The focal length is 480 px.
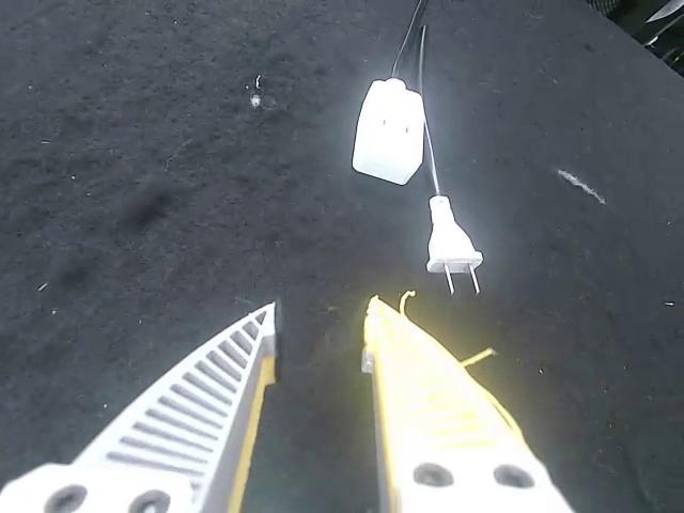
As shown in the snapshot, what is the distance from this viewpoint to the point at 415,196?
24.8cm

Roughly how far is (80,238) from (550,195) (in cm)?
23.9

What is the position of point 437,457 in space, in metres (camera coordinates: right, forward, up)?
(0.017, 0.079, -0.034)

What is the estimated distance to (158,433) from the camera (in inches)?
3.40

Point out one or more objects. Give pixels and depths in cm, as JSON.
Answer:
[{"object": "white outlet socket", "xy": [389, 130], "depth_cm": 23.2}, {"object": "loose white two-prong plug", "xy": [451, 246], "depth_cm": 22.3}]

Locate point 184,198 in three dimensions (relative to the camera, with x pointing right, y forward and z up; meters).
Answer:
(-0.063, 0.212, 0.022)

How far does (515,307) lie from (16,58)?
0.848 ft

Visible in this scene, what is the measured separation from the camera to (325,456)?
18.1 centimetres

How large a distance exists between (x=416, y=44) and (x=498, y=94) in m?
0.060

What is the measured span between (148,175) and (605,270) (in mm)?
235

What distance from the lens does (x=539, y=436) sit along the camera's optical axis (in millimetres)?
207

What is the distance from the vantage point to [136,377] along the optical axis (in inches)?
6.89

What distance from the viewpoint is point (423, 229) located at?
0.239 m

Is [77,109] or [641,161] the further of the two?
[641,161]

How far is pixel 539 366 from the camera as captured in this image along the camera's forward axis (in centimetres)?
22.2

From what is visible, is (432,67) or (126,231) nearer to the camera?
(126,231)

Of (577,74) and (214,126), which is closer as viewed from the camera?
(214,126)

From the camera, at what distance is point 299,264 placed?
213 millimetres
